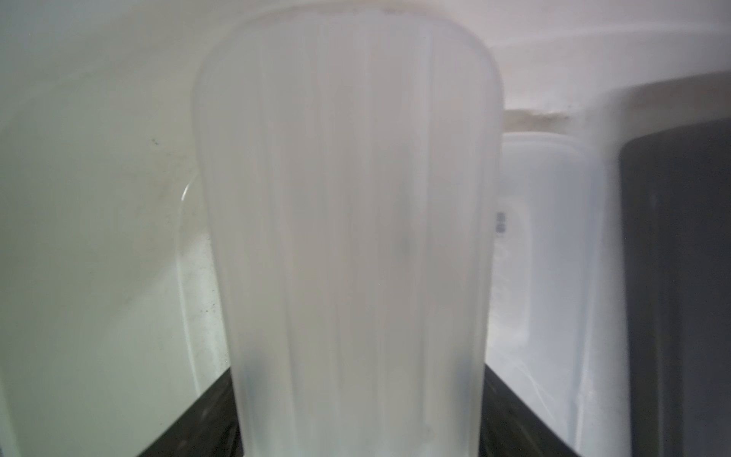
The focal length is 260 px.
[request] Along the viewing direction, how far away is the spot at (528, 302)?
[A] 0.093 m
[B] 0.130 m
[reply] [B] 0.130 m
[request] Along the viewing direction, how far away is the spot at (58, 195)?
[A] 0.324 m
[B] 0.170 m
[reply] [B] 0.170 m
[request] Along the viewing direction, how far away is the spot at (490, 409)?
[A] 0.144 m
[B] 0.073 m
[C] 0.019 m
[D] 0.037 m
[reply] [B] 0.073 m
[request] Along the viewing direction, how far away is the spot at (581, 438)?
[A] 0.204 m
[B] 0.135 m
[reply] [B] 0.135 m
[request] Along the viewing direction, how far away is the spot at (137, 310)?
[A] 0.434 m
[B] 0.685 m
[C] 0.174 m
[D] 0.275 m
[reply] [C] 0.174 m
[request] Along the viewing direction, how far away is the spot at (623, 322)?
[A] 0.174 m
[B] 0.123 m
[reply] [B] 0.123 m
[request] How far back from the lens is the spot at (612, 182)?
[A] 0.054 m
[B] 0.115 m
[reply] [B] 0.115 m
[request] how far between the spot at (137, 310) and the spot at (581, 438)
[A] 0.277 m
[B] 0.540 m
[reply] [A] 0.277 m
